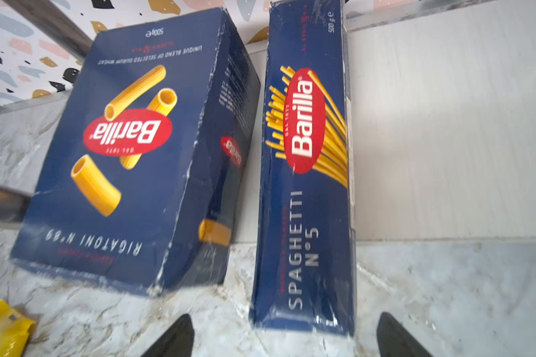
Question: To get the rigatoni box at <134, 162> more centred, should the arm rotate the camera a bit left?
Answer: yes

Question: Suppose the rigatoni box at <134, 162> gets flicked horizontally so it crosses the whole picture before leaving. Does it go right or left?
Answer: right

